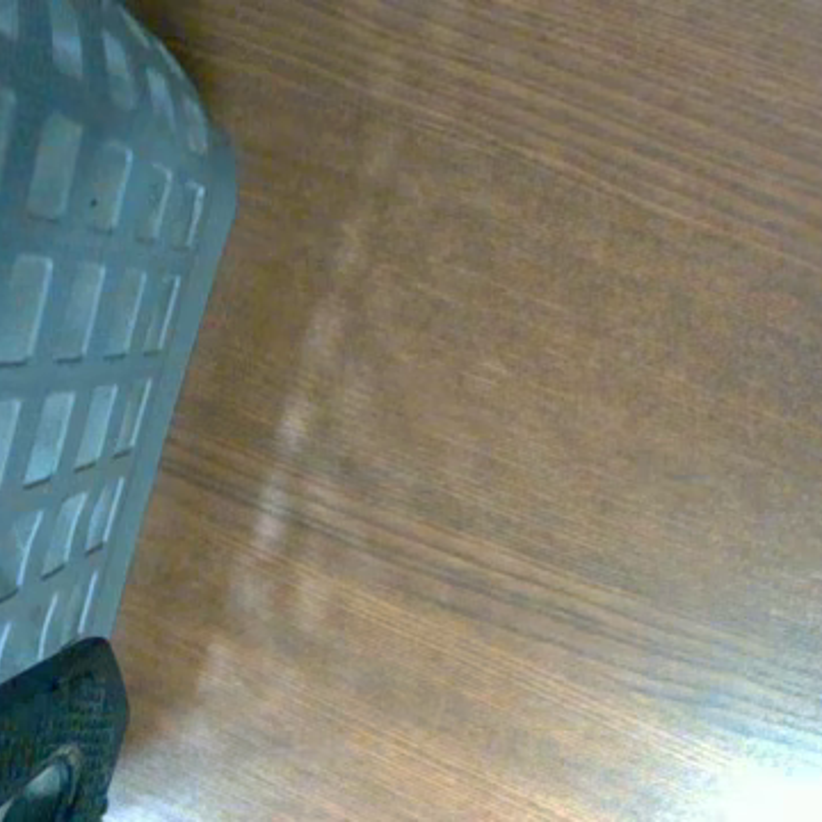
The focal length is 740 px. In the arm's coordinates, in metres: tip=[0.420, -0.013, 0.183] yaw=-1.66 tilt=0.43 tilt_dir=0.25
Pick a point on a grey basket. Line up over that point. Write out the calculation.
Grey basket: pixel (1, 190)
Going straight down, the gripper lands at: (564, 477)
Error right in the picture ≈ -0.116 m
Error up in the picture ≈ 0.078 m
Picture right, in the arm's axes = (cos(yaw), sin(yaw)) = (cos(-1.66), sin(-1.66)) = (-0.089, -0.996)
Picture up, in the arm's axes = (-sin(yaw), cos(yaw)) = (0.996, -0.089)
Move = error right · picture right + error up · picture up = -0.116 · (-0.089, -0.996) + 0.078 · (0.996, -0.089) = (0.088, 0.109) m
New position = tip + move = (0.420, -0.013) + (0.088, 0.109) = (0.508, 0.096) m
Distance to move = √(0.088² + 0.109²) = 0.140 m
Lined up already (within 0.02 m)? 0.140 ≥ 0.02, so no
